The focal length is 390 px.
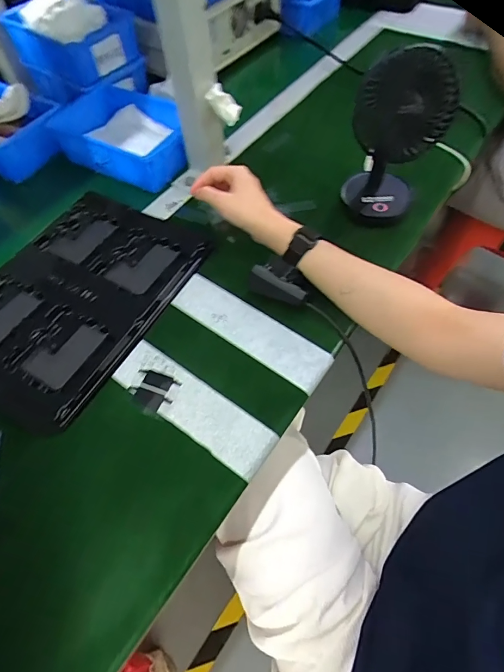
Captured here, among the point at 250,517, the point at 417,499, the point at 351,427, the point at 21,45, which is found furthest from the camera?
the point at 351,427

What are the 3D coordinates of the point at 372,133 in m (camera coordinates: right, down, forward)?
(0.161, -0.270, 0.518)

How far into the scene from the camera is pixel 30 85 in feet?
2.468

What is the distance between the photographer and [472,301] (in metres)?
1.927

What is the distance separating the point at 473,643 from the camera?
0.933 feet

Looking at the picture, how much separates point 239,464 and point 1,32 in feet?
2.740

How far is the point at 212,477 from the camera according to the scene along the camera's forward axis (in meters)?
0.369

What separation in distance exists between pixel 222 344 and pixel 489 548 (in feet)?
0.999

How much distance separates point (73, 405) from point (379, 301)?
1.117ft

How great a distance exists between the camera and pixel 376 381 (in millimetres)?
1328

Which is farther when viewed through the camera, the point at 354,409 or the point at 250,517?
the point at 354,409

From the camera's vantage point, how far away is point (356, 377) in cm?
126.2

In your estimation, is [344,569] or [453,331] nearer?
[453,331]

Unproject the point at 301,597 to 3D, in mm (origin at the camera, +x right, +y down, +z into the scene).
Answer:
(55, 289, 429)

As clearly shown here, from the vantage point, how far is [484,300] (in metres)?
1.917

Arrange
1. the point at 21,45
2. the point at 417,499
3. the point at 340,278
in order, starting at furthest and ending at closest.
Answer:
the point at 21,45 > the point at 417,499 > the point at 340,278

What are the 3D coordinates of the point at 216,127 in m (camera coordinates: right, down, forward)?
(-0.049, -0.293, 0.545)

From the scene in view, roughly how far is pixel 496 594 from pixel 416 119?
47.5 cm

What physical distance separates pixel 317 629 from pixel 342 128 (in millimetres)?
776

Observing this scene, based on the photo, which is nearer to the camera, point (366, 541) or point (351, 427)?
point (366, 541)

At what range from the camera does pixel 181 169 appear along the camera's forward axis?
0.605 metres

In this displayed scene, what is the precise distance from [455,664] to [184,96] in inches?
25.18

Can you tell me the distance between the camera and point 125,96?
0.644 meters
